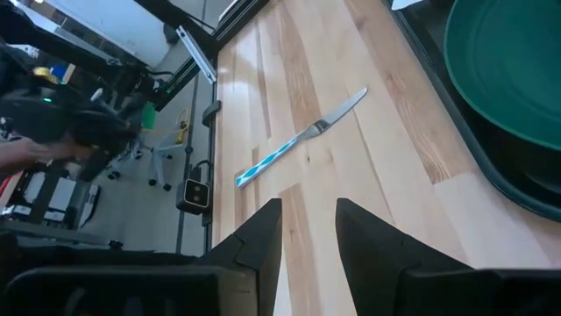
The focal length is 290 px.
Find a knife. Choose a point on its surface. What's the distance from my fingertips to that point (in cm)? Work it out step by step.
Where the fingertips would meet: pixel (309, 208), depth ≈ 10.9 cm
Knife: pixel (318, 127), depth ≈ 37.7 cm
Forward = object depth - fingertip depth = 37.7 - 10.9 = 26.8 cm
Right of the fingertips ≈ 3.9 cm
Down from the fingertips ≈ -6.1 cm
Straight-line distance = sqrt(forward^2 + right^2 + down^2) = sqrt(26.8^2 + 3.9^2 + (-6.1)^2) = 27.8 cm
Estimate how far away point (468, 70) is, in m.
0.245
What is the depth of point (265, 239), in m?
0.071
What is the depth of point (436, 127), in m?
0.270
